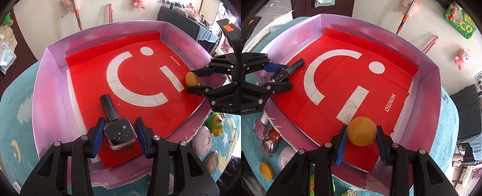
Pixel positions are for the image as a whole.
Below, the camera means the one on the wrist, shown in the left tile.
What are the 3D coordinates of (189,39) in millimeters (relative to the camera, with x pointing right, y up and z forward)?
(173, 140, 149)

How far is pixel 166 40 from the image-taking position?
8.70 inches

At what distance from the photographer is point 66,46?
0.142 metres

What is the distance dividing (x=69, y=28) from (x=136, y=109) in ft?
3.743

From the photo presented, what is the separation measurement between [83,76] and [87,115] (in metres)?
0.075

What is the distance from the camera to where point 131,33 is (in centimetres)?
18.0

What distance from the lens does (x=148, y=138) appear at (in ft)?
0.247

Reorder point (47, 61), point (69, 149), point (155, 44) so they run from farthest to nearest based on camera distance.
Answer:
1. point (155, 44)
2. point (47, 61)
3. point (69, 149)

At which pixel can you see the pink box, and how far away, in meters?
(49, 96), 0.105 meters

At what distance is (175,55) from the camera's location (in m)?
0.194

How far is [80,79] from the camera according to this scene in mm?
160

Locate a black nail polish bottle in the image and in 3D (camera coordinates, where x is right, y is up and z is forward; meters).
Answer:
[120,134], at (0.000, -0.043, 0.098)

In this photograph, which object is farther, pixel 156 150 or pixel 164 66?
pixel 164 66

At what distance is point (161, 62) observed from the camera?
0.595 ft

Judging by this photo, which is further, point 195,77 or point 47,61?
point 195,77

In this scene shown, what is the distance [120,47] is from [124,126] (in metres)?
0.172

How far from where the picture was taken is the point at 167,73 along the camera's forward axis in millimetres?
169

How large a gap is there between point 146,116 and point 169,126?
0.041m

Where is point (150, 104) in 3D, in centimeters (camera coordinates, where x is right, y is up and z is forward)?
(4.8, -1.2, 13.9)
